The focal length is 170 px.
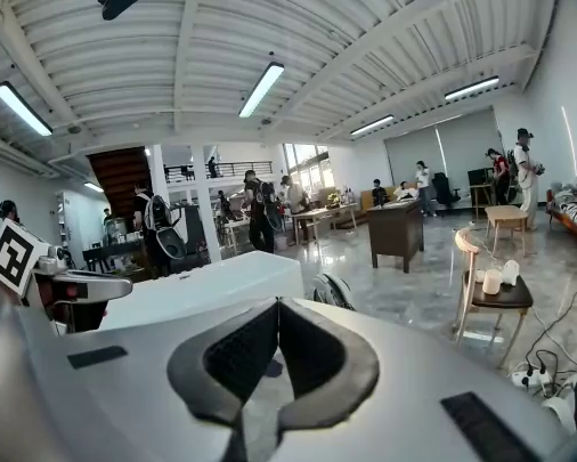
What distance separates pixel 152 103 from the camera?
1744 millimetres

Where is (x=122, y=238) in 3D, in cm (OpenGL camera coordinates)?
(-279.2, -21.5, -220.8)

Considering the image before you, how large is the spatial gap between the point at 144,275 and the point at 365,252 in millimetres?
3620

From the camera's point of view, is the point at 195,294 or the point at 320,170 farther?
the point at 320,170

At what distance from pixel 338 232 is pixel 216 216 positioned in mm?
3017

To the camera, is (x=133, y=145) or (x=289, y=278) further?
(x=133, y=145)

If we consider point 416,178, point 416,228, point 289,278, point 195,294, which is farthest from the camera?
point 416,178

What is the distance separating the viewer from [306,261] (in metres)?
2.79

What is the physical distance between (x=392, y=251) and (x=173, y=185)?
13.870ft

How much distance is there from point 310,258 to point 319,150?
2984 mm

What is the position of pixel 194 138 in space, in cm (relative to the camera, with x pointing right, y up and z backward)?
(-184.5, 178.5, -279.1)

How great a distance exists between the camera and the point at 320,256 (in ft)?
9.71

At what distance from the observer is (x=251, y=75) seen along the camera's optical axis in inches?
72.64

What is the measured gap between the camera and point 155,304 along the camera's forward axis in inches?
31.15

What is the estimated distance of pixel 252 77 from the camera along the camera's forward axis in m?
1.87

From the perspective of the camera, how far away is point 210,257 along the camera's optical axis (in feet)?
10.24

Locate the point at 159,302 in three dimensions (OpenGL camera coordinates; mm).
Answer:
(-723, -428, -807)

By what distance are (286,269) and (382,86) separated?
3.73m

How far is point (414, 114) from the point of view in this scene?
3569 millimetres

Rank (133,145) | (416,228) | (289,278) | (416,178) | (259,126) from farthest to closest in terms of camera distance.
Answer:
(416,178) → (259,126) → (133,145) → (416,228) → (289,278)

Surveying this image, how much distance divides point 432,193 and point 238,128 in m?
5.15

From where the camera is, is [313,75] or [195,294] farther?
[313,75]

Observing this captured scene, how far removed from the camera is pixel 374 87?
8.008ft
